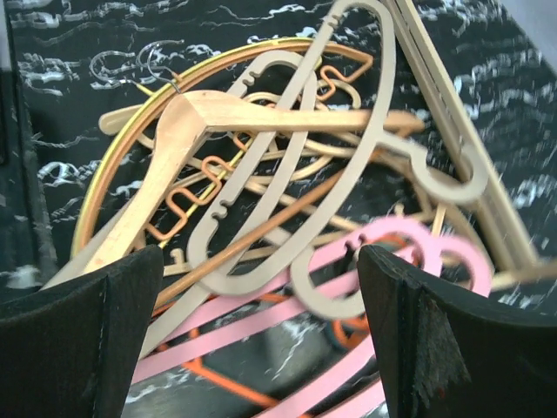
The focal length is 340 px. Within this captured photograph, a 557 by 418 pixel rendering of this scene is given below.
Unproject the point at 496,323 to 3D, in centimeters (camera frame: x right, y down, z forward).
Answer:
(3.9, 2.0, 6.1)

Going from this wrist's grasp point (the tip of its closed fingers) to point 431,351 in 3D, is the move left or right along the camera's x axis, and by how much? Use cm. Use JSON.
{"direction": "right", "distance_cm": 4.6}

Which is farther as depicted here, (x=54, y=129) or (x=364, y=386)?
(x=54, y=129)

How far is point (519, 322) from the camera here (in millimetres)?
60

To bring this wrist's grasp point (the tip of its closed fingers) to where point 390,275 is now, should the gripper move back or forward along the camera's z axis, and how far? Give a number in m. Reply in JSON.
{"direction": "back", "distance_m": 0.038}

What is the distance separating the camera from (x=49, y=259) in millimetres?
320

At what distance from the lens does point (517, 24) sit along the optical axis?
21.12 inches

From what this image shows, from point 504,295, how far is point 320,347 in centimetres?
21.1

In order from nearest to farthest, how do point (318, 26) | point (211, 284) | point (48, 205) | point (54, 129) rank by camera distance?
point (211, 284) < point (48, 205) < point (54, 129) < point (318, 26)

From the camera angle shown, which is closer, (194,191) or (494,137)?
(194,191)

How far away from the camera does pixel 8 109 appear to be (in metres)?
0.367

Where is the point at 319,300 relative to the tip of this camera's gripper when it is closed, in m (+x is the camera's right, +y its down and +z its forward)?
(0.041, 0.055, 0.132)

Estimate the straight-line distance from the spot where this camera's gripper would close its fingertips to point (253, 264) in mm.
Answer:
169

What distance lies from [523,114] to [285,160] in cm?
36.4

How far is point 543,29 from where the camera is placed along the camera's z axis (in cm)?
52.1

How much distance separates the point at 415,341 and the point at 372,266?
0.129 feet

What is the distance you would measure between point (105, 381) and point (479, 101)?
1.736 ft

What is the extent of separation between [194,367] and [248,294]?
0.079 metres

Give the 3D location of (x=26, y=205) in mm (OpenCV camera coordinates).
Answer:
(-251, -7, 336)

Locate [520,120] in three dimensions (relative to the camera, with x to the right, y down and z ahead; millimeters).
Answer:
(328, -125, 461)

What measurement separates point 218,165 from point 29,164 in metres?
0.197

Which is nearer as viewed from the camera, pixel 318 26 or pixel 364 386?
pixel 364 386

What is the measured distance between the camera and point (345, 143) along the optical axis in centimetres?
39.8

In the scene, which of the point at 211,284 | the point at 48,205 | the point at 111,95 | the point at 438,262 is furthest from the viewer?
the point at 111,95

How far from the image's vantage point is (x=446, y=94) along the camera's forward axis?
1.315 feet

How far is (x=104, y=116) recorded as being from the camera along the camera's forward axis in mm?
354

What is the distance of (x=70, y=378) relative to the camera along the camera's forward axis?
80 mm
